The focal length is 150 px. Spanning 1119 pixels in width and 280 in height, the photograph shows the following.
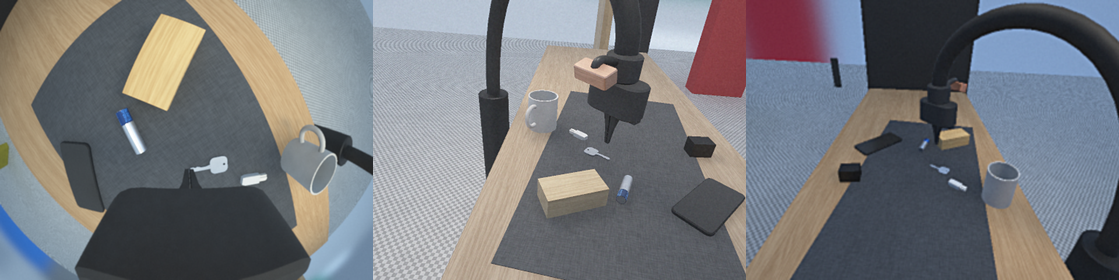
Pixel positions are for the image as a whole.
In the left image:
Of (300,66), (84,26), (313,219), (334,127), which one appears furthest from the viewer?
(334,127)

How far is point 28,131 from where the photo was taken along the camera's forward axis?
188 mm

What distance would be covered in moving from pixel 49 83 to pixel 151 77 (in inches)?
8.43

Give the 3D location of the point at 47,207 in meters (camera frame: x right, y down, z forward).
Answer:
(-1.634, 0.788, 1.013)

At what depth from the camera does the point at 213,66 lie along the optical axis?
183mm

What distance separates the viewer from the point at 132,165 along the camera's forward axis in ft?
0.720

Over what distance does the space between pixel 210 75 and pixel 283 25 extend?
1.109 metres

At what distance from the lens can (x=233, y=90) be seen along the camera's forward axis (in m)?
0.194

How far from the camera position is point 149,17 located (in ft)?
0.509

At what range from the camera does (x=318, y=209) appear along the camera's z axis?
0.308m

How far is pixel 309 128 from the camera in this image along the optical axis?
170 millimetres

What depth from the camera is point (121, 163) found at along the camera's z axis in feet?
0.713

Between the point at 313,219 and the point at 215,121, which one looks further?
the point at 313,219

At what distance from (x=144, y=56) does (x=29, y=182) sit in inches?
78.53

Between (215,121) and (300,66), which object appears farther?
(300,66)

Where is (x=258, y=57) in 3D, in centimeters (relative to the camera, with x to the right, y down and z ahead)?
(11.2, -12.7, 18.1)

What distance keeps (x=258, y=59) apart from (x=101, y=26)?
0.822 feet
